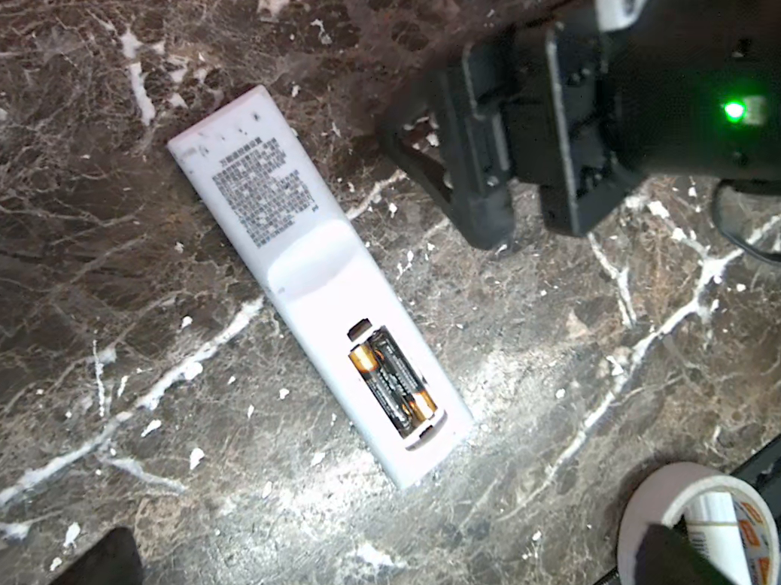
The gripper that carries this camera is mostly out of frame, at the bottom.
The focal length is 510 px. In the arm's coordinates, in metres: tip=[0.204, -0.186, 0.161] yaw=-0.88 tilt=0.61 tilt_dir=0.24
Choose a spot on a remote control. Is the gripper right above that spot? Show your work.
Remote control: pixel (309, 274)
Spot straight below the gripper: (285, 404)
Gap right in the picture ≈ 0.007 m
Gap up in the picture ≈ 0.056 m
Picture right, in the arm's axes = (cos(yaw), sin(yaw)) = (cos(-0.88), sin(-0.88)) = (0.637, -0.771)
Picture up, in the arm's axes = (-sin(yaw), cos(yaw)) = (0.771, 0.637)
Move = gap right × picture right + gap up × picture up = 0.007 × (0.637, -0.771) + 0.056 × (0.771, 0.637) = (0.048, 0.030) m
New position = tip + move = (0.204, -0.186) + (0.048, 0.030) = (0.252, -0.156) m
Length of the move = √(0.048² + 0.030²) = 0.057 m
Lined up (within 0.02 m)? 0.057 ≥ 0.02, so no
